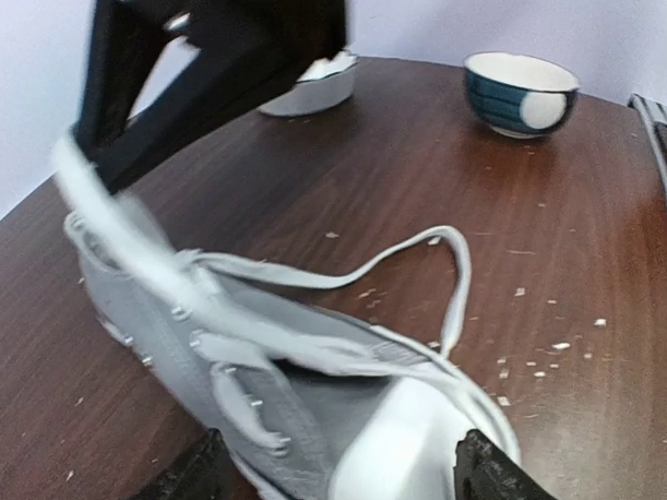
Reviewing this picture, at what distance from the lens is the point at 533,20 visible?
403mm

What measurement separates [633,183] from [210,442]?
36.1cm

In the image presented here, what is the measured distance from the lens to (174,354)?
0.13 meters

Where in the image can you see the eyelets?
(180, 312)

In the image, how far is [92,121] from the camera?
94 millimetres

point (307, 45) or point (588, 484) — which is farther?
point (588, 484)

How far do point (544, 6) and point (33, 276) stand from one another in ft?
2.29

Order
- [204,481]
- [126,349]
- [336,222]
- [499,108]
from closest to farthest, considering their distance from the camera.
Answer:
[204,481] < [126,349] < [336,222] < [499,108]

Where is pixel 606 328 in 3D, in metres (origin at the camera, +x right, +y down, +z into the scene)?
(0.155, 0.043, 0.166)

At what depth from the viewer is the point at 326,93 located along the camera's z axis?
37.4 cm

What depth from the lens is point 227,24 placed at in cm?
7.4

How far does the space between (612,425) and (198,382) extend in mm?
191

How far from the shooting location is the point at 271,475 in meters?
0.11

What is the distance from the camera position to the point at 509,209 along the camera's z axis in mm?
245

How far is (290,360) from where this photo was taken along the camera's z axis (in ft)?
0.42

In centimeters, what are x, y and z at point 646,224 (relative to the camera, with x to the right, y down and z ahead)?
(24.5, -2.2, 21.5)

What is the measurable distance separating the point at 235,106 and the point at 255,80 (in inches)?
0.59

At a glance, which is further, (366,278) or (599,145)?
(599,145)
